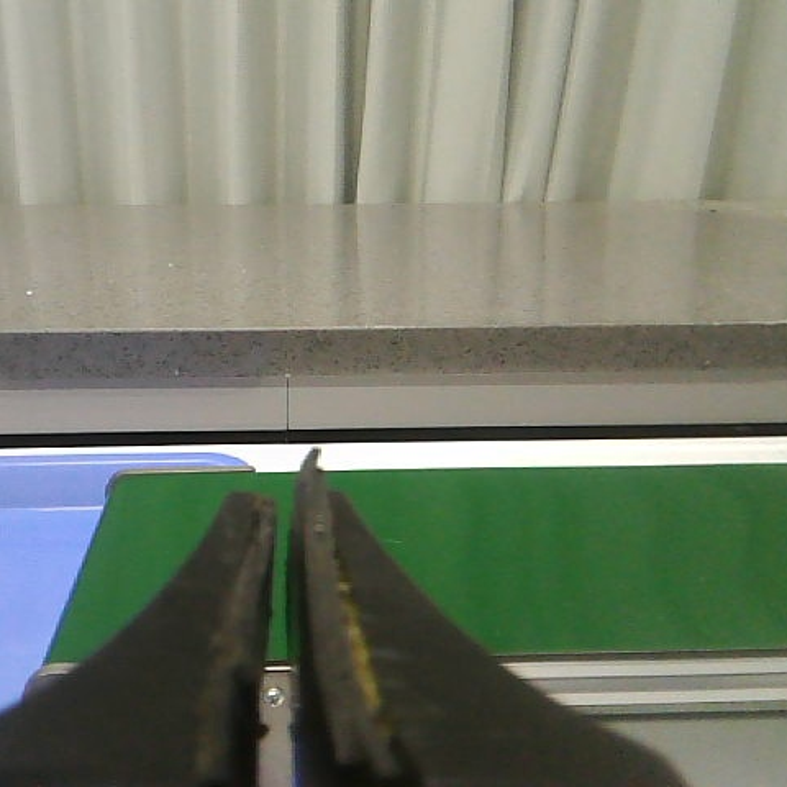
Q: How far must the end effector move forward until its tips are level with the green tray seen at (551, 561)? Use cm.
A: Roughly 20.6cm ahead of the tips.
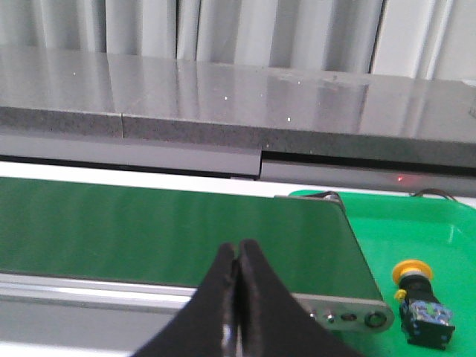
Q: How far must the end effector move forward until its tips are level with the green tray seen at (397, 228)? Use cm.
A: Roughly 33.4cm ahead of the tips.
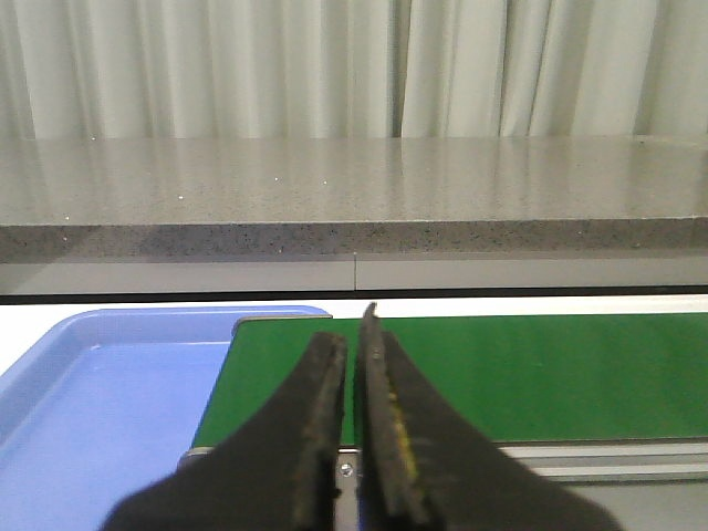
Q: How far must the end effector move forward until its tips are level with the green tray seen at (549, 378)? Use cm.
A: Roughly 20.6cm ahead of the tips.
